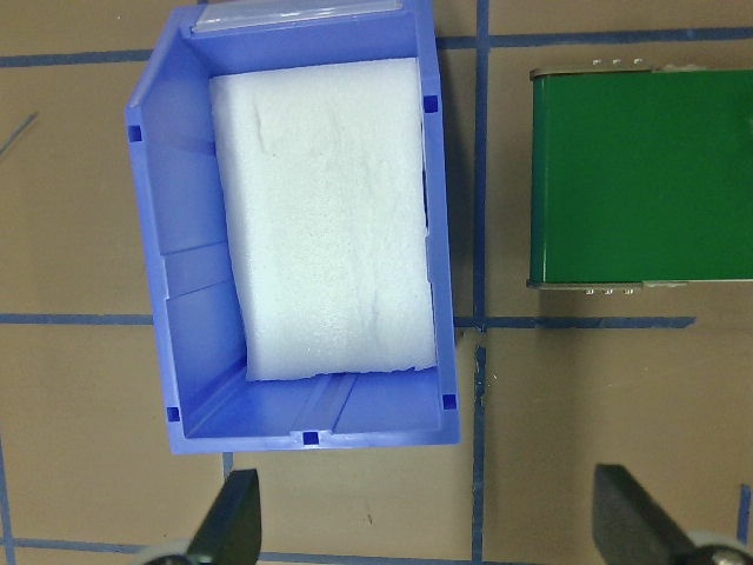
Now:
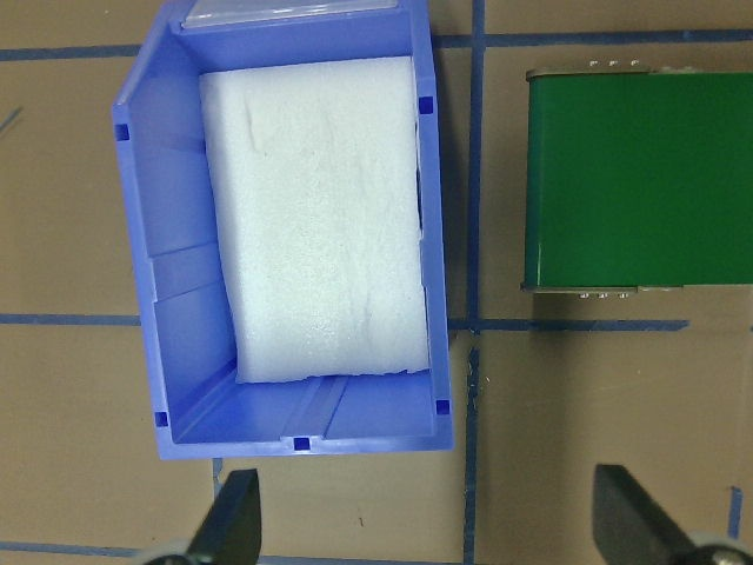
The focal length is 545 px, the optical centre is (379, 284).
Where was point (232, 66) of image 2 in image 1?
[241, 69]
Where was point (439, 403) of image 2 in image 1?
[446, 397]
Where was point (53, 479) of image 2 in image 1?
[67, 477]
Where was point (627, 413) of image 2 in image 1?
[635, 410]
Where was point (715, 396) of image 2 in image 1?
[723, 392]
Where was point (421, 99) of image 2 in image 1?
[426, 98]
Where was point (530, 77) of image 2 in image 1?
[533, 76]
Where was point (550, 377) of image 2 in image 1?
[556, 374]
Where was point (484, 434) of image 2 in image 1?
[491, 432]
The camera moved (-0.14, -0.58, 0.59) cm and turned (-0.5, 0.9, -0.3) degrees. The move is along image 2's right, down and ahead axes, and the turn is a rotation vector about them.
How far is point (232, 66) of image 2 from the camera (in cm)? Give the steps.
Same point in image 1: (241, 69)
Lens distortion: small
Corrected for the turn = (241, 69) rotated by (0.5, -0.9, 0.3) degrees = (233, 62)
Shift in y = 62 − 66 = -4 px, too small to triangulate
Depth by eye ≈ 43.5 cm
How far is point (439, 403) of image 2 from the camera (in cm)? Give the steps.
Same point in image 1: (446, 397)
Lens distortion: small
Corrected for the turn = (446, 397) rotated by (0.5, -0.9, 0.3) degrees = (437, 392)
Shift in y = 392 − 403 = -11 px
Pixels from centre = 392 − 284 = 108 px
Depth = (focal length × move down − pixels from centre × move ahead) ÷ shift = (545 × (-0.58) − 108 × 0.59) ÷ (-11) = (-316.1 − 63.72) ÷ (-11) = -379.82 ÷ (-11) = 34.5 cm
